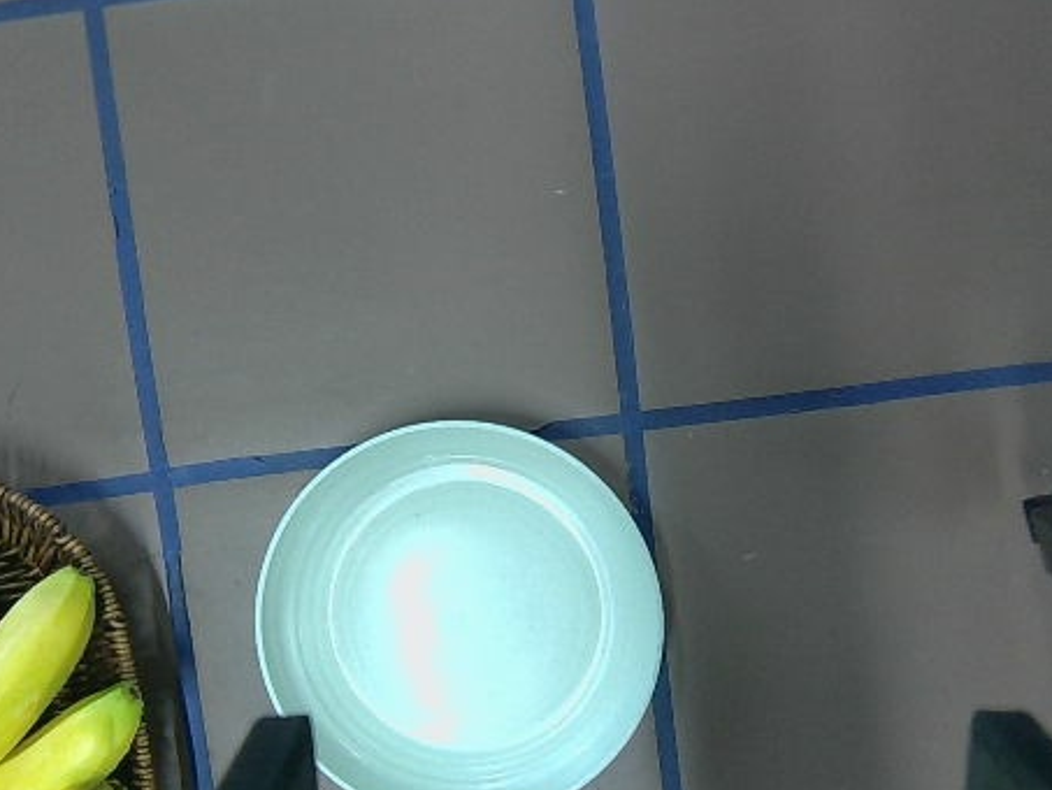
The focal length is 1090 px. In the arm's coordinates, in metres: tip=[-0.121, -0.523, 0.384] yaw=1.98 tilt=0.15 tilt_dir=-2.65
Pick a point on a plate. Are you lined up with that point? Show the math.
Plate: pixel (458, 598)
Spot straight below the gripper: (614, 512)
Error right in the image ≈ -0.077 m
Error up in the image ≈ -0.044 m
Image right, in the arm's axes = (cos(yaw), sin(yaw)) = (cos(1.98), sin(1.98)) = (-0.398, 0.917)
Image up, in the arm's axes = (-sin(yaw), cos(yaw)) = (-0.917, -0.398)
Move = error right × image right + error up × image up = -0.077 × (-0.398, 0.917) + (-0.044) × (-0.917, -0.398) = (0.071, -0.053) m
New position = tip + move = (-0.121, -0.523) + (0.071, -0.053) = (-0.050, -0.576) m
Distance to move = √(0.071² + (-0.053)²) = 0.089 m
Lined up (within 0.02 m)? 0.089 ≥ 0.02, so no
